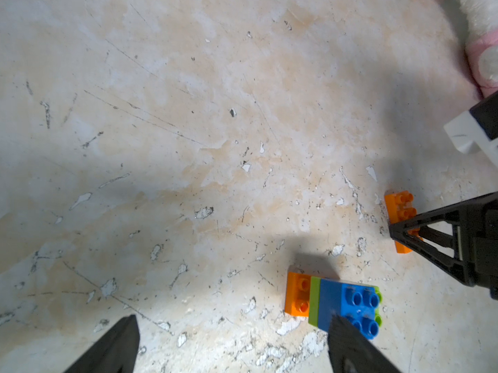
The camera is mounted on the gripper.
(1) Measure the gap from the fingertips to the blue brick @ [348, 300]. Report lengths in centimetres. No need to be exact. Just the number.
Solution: 9
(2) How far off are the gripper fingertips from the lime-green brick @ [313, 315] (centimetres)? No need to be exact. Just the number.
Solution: 9
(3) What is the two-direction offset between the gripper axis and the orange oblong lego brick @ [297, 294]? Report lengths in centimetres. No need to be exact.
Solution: 5 to the right; 7 down
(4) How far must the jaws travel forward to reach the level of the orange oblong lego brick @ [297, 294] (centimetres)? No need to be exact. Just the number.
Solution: 7
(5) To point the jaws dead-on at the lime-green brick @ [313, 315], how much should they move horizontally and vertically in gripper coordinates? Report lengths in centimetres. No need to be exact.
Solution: 6 to the right; 6 down
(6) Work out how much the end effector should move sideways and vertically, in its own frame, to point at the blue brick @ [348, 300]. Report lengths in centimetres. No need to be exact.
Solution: 7 to the right; 3 down
